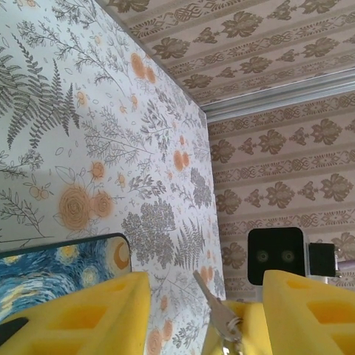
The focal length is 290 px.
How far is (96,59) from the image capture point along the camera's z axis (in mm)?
364

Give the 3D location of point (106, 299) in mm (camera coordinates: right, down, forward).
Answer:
(-18, 31, 73)

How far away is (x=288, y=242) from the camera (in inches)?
7.81

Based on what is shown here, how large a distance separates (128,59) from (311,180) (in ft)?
1.669

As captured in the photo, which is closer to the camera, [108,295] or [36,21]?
[108,295]

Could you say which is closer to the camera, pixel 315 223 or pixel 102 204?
pixel 102 204

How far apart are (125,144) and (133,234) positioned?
0.389 feet

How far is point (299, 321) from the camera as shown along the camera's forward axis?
0.059 metres

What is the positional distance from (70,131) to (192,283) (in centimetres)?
35.0

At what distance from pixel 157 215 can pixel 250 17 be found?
0.366 metres

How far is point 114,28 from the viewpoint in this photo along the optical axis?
41.4 centimetres

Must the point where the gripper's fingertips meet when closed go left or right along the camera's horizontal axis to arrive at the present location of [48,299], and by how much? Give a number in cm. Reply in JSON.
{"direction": "left", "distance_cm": 8.0}

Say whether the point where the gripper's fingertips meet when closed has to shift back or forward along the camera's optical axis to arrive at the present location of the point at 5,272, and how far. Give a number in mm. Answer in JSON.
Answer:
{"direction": "forward", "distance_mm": 50}

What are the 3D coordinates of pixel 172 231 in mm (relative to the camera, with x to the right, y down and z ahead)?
(-7, 89, 482)

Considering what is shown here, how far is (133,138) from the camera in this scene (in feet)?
1.363

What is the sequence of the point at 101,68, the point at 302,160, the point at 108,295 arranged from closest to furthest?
1. the point at 108,295
2. the point at 101,68
3. the point at 302,160

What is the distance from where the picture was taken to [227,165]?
30.87 inches

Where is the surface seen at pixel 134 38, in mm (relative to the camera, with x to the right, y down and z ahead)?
(-70, -229, 479)

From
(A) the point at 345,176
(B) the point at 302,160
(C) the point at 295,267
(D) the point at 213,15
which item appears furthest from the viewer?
(B) the point at 302,160

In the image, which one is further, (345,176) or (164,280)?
(345,176)

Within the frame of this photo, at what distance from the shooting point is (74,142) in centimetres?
30.7

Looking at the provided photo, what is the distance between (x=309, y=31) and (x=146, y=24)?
0.302 metres

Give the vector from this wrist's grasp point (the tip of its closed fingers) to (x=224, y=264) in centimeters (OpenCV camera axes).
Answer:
(11.3, 19.3, 65.2)

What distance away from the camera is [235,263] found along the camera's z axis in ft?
2.405

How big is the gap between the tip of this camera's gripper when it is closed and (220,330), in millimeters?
32

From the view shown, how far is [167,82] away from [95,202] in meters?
0.326

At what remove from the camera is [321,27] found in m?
0.509
